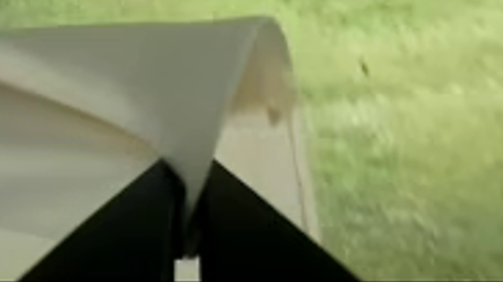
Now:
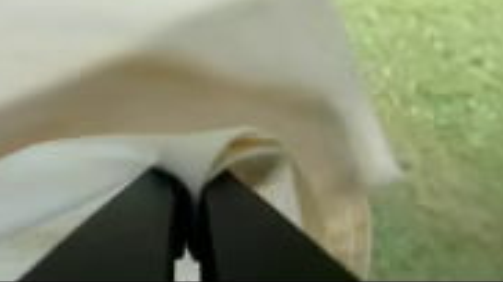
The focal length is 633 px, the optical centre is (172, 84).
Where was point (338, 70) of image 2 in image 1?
[314, 215]
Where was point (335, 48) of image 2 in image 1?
[314, 199]
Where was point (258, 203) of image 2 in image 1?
on the gripper
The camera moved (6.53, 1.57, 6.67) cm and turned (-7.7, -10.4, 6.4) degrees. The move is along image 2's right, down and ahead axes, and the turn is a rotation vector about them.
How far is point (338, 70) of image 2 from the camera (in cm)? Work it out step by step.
Same point in image 1: (314, 215)
Lens distortion: small
With the camera's turn undone = (314, 215) rotated by (7.7, 10.4, -6.4) degrees = (447, 110)
Parallax in x = 447 − 338 = 109 px
Pixels from centre = 447 − 172 = 275 px
Depth = (focal length × move right − pixels from centre × move ahead) ÷ parallax = (633 × 6.53 − 275 × 6.67) ÷ 109 = (4133.49 − 1834.25) ÷ 109 = 2299.24 ÷ 109 = 21.1 cm
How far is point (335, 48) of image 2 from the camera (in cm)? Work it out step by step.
Same point in image 1: (314, 199)
Lens distortion: small
With the camera's turn undone = (314, 199) rotated by (7.7, 10.4, -6.4) degrees = (446, 93)
Parallax in x = 446 − 335 = 111 px
Pixels from centre = 446 − 172 = 274 px
Depth = (focal length × move right − pixels from centre × move ahead) ÷ parallax = (633 × 6.53 − 274 × 6.67) ÷ 111 = (4133.49 − 1827.58) ÷ 111 = 2305.91 ÷ 111 = 20.8 cm
